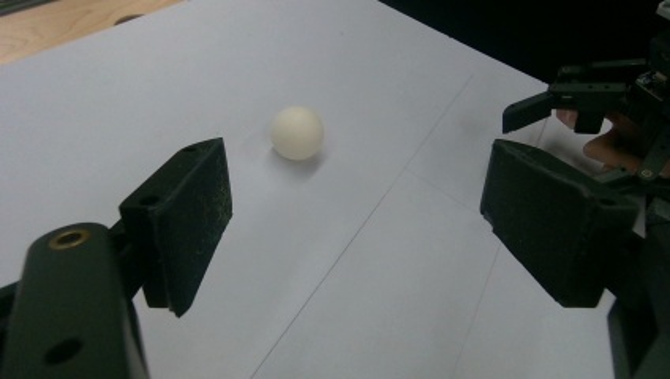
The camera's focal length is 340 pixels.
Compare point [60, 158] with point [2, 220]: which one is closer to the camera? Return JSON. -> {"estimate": "point [2, 220]"}
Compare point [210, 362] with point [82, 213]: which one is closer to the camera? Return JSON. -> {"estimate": "point [210, 362]"}
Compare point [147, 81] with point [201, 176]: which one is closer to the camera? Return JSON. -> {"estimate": "point [201, 176]"}
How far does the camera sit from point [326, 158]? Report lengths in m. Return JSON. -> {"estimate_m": 0.274}
